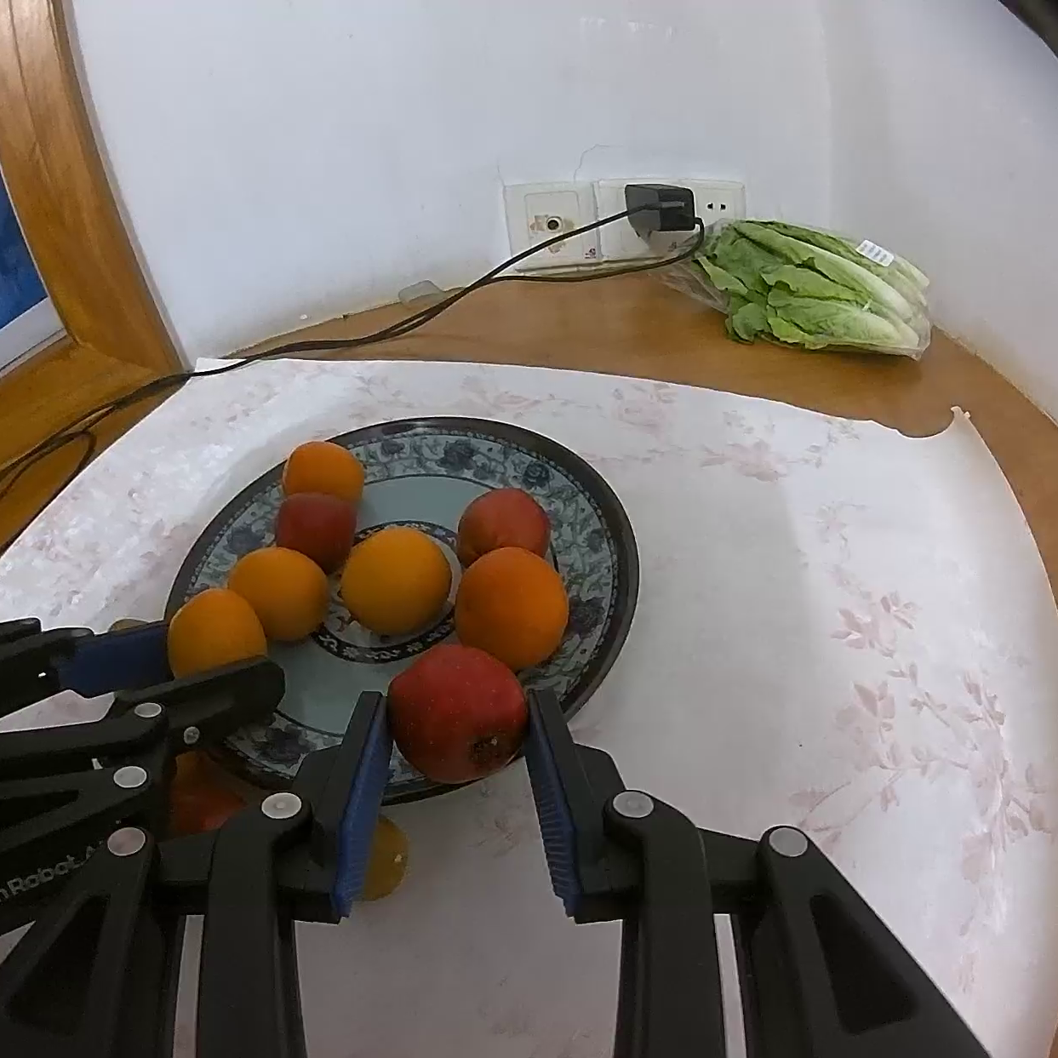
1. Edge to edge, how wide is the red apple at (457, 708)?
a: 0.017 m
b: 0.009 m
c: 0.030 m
c
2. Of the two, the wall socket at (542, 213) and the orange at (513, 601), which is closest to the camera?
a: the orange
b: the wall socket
a
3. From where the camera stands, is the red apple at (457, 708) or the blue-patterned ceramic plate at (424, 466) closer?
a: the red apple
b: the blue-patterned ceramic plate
a
